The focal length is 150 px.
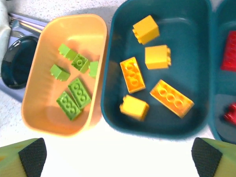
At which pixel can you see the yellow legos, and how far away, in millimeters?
(132, 75), 294 millimeters

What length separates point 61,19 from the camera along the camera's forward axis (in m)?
0.332

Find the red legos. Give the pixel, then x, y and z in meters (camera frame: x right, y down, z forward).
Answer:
[231,50], at (0.185, -0.062, 0.250)

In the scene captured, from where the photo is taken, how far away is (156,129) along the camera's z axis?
0.886ft

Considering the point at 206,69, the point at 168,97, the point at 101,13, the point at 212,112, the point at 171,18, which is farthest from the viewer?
the point at 101,13

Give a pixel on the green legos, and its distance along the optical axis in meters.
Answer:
(75,97), 0.335 meters

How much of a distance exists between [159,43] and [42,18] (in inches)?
13.88

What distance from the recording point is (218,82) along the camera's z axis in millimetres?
261

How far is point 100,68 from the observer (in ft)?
0.884

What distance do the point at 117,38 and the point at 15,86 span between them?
0.962 ft

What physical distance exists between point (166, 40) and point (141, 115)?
0.160m

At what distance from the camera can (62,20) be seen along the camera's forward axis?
1.101 feet

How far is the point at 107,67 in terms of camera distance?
26.7cm

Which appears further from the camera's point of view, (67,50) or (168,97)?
(67,50)

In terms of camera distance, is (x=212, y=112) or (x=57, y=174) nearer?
(x=212, y=112)

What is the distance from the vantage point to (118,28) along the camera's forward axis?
11.81 inches

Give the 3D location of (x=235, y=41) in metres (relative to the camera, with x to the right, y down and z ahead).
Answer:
(0.192, -0.077, 0.251)

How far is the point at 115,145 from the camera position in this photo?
297 millimetres

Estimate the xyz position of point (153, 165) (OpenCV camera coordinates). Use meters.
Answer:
(0.063, 0.136, 0.268)

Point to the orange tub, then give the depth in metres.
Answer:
(46,107), 0.353 metres

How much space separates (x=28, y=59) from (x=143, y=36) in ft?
1.018
